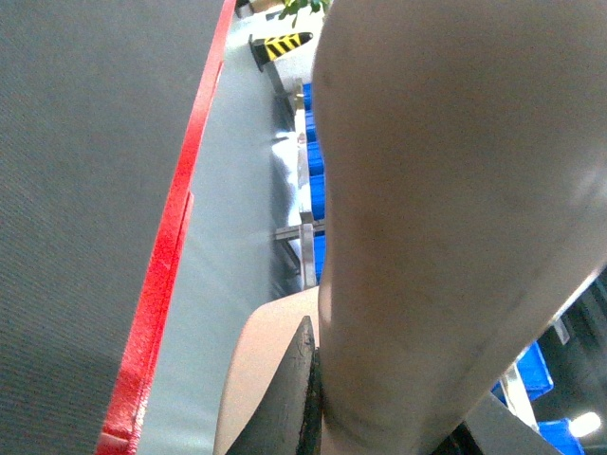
What depth does the camera see the spot at (105, 156) at? No need to be exact. Answer: 26 centimeters
How far does the camera sit from the spot at (98, 292)? No need to be exact. Answer: 22 centimeters
The spot at (421, 150) — depth? No need to be exact. Answer: 4 centimeters
From where this photo was taken, how far away is the spot at (128, 117)? No need to be exact. Answer: 29 centimeters
